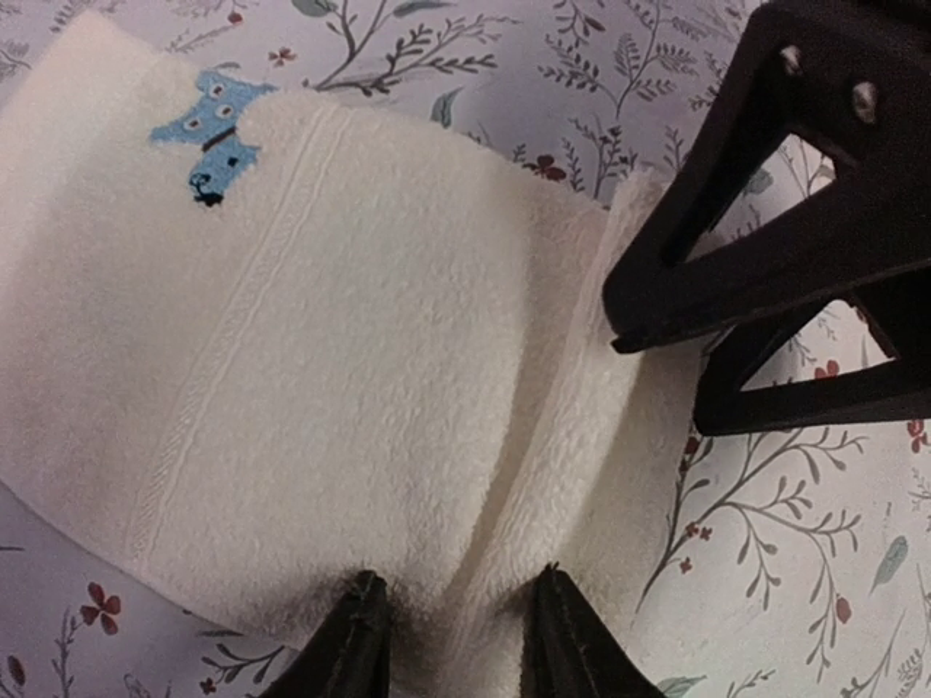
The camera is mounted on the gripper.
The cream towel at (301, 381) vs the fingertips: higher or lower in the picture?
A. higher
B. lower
A.
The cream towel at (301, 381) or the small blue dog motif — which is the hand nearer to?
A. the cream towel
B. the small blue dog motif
A.
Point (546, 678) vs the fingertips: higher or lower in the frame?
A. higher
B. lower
B.
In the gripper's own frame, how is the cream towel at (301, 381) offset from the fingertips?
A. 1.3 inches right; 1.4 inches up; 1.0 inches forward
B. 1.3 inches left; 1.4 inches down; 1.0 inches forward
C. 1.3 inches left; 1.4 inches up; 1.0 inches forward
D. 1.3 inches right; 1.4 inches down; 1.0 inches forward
C.
